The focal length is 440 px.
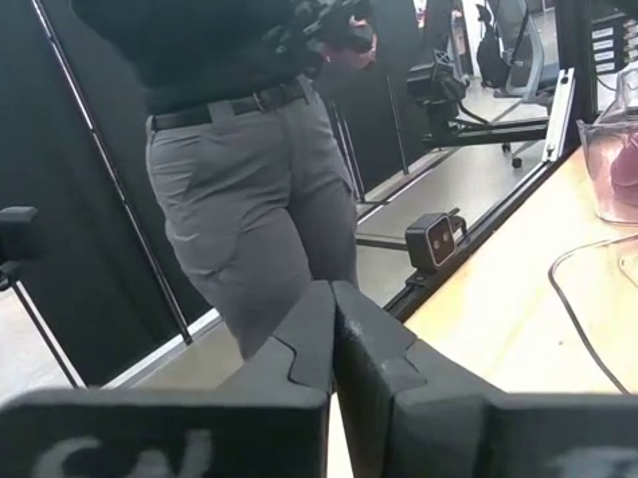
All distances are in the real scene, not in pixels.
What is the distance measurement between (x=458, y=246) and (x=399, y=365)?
47.2 cm

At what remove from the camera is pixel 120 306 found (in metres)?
2.126

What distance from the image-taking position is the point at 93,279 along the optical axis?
2.018 meters

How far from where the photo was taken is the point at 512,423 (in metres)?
0.036

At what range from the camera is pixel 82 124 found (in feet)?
6.303

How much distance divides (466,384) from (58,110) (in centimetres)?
220.7

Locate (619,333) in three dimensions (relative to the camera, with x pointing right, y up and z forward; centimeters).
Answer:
(21.9, -6.9, 33.1)

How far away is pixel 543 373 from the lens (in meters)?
0.318

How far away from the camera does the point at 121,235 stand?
2.106 meters

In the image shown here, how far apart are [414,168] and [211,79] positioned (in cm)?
330.6

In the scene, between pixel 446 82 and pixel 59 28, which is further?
pixel 59 28

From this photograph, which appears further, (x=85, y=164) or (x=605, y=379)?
(x=85, y=164)

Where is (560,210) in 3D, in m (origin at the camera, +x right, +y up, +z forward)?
(0.289, 0.035, 0.543)

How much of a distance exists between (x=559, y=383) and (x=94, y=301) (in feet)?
7.011

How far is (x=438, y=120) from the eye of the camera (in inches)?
36.94

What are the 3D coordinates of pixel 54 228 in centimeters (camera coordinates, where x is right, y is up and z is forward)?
(-118.6, 4.5, 186.9)

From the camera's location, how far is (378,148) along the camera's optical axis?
139.68 inches

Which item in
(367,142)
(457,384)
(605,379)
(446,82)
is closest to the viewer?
(457,384)

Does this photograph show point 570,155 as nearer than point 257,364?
No

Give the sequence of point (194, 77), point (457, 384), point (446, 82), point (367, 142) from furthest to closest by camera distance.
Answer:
1. point (367, 142)
2. point (446, 82)
3. point (194, 77)
4. point (457, 384)

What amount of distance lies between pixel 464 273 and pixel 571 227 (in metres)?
0.132

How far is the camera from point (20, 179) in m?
1.747

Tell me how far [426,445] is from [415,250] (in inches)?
17.16
